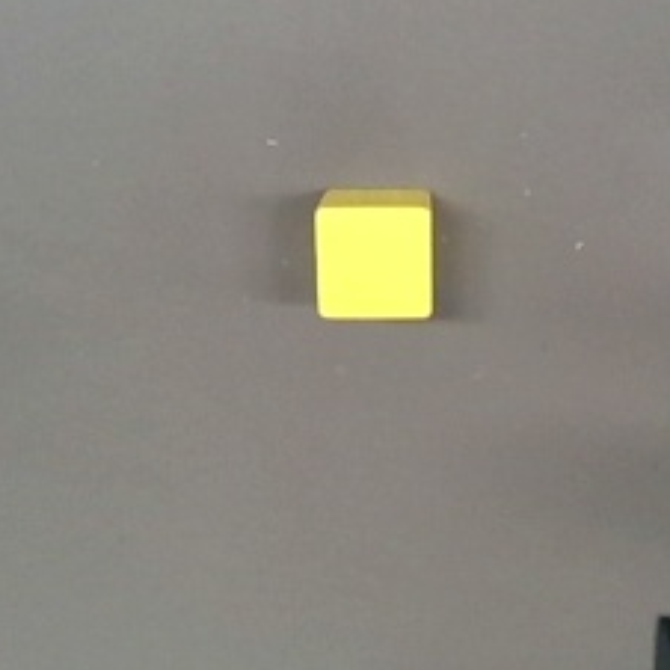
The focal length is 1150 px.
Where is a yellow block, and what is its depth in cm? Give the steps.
Position in the image: (369, 229)
Edges: (373, 191), (373, 318)
Size in the image = 318 - 191 = 127 px
Real size ≈ 5.5 cm
Distance from the camera = focal length × real size / size in the image = 1150 × 5.5 / 127 = 49.8 cm
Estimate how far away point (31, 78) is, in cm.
53.0
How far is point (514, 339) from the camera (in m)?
0.550
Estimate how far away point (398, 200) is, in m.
0.504
